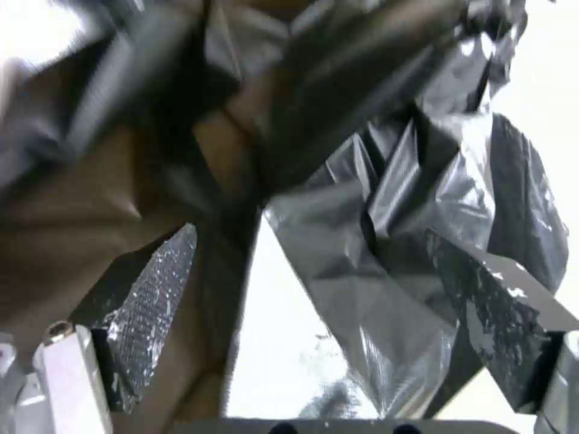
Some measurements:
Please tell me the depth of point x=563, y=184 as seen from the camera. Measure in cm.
23.9
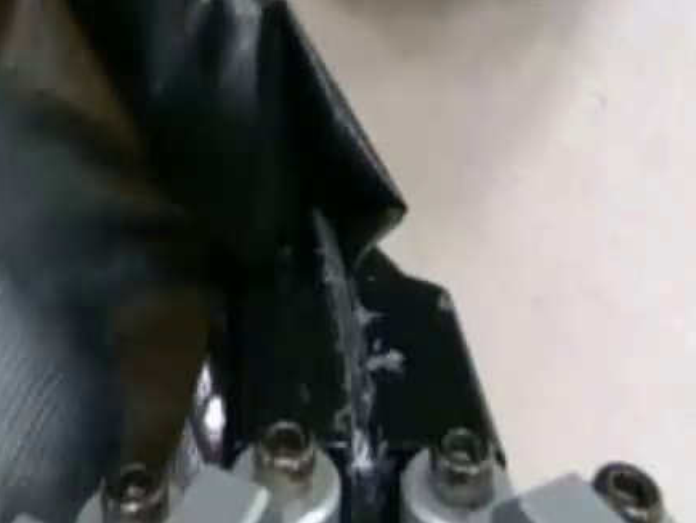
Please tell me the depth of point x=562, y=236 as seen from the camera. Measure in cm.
39.9
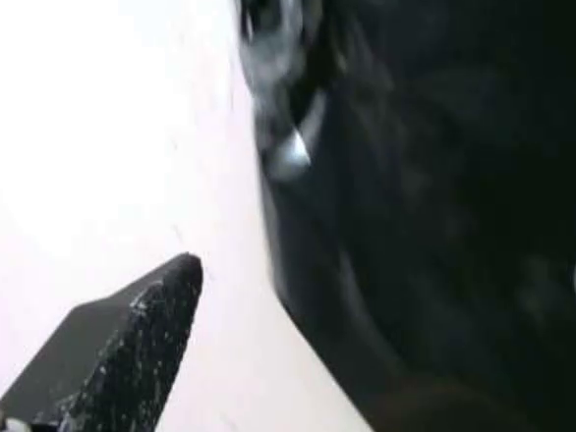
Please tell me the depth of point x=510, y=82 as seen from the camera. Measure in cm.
20.8
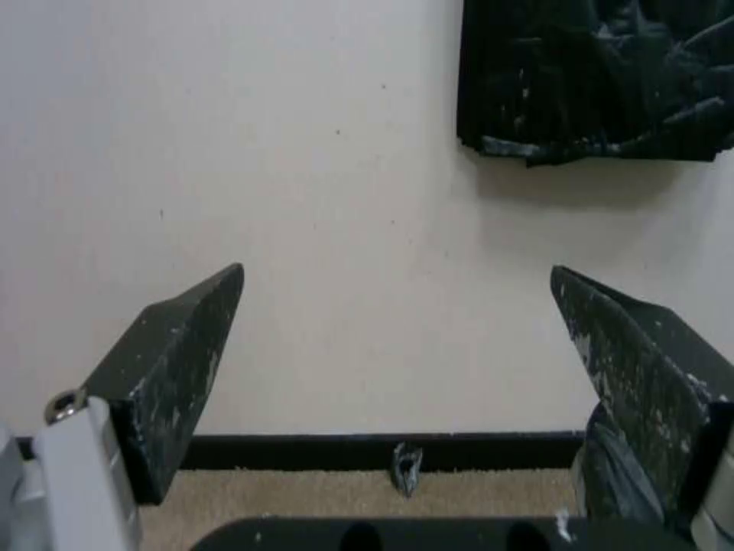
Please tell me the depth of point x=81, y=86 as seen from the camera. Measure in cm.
48.2
